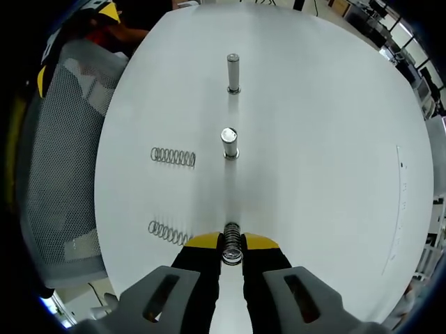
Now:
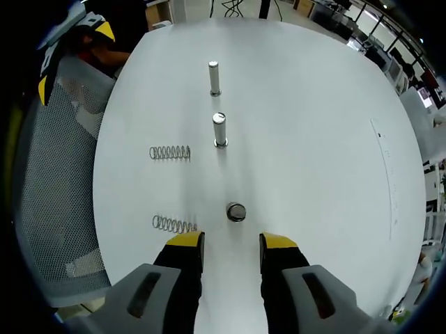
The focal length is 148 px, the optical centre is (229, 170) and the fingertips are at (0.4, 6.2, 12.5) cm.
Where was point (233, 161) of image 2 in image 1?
[242, 175]
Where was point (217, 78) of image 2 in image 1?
[237, 74]
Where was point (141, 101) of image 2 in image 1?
[149, 91]
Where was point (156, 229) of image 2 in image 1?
[152, 234]
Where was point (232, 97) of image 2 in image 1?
[252, 95]
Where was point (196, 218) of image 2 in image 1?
[193, 229]
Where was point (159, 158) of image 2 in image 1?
[160, 161]
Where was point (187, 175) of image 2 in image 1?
[189, 182]
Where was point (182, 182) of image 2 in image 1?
[183, 191]
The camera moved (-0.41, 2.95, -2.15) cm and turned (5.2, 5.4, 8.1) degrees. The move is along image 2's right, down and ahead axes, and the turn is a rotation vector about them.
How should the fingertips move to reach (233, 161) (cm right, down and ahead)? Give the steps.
Same point in image 1: (242, 175)
Lens distortion: small
With the camera's turn undone = (242, 175) rotated by (-5.2, -5.4, -8.1) degrees = (230, 188)
Parallax in y = 188 - 161 = 27 px
Pixels from centre = 188 - 170 = 18 px
Depth = (focal length * move down - pixels from centre * move ahead) / parallax = (148 * 2.95 - 18 * (-2.15)) / 27 = (436.6 - (-38.7)) / 27 = 475.3 / 27 = 17.6 cm
Right of the camera = (x - centre x) * depth / focal length = (233 - 229) * 17.6 / 148 = 0.5 cm
Down from the camera = (y - centre y) * depth / focal length = (161 - 170) * 17.6 / 148 = -1.1 cm
From the fingertips = (right, down, depth) - fingertips = (0.5, -1.1, 17.6) - (0.4, 6.2, 12.5) = (0.1, -7.3, 5.1) cm
Would the fingertips close on that exact spot? no
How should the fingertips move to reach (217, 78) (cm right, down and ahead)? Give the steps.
Same point in image 1: (237, 74)
Lens distortion: too large to triangulate
Estimated depth ~ 16.7 cm
Right of the camera ~ -1.5 cm
Down from the camera ~ -12.1 cm
From the fingertips = (right, down, depth) - fingertips = (-1.5, -12.1, 16.7) - (0.4, 6.2, 12.5) = (-1.9, -18.3, 4.2) cm
Would the fingertips close on that exact spot? no
